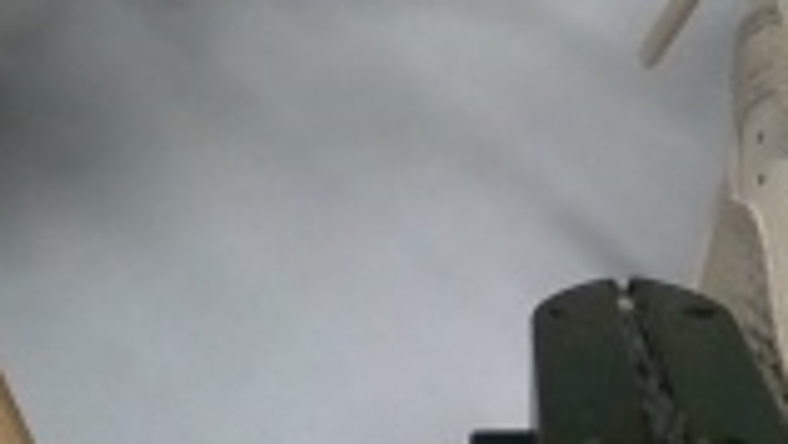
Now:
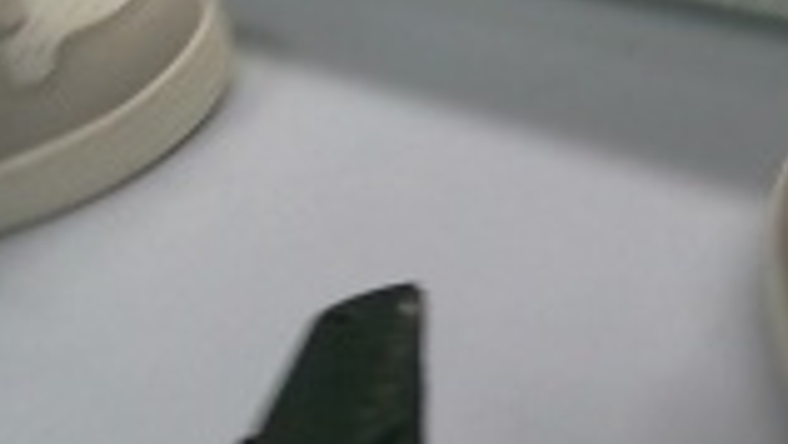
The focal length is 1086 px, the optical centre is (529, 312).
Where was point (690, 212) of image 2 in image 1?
out of view
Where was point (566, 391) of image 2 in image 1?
out of view
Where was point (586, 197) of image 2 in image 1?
out of view
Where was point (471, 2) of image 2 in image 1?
out of view
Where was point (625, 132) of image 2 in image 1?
out of view
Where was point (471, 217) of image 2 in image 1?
out of view
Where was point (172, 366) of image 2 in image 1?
out of view
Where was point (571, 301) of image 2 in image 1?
out of view
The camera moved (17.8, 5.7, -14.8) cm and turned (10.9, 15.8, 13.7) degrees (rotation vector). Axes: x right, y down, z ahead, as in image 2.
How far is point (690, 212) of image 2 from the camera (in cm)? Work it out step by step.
Same point in image 1: out of view, so can't triangulate
Depth by eye ≈ 24.2 cm
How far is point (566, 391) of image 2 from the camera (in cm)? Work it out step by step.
Same point in image 1: out of view, so can't triangulate
Depth by eye ≈ 21.3 cm
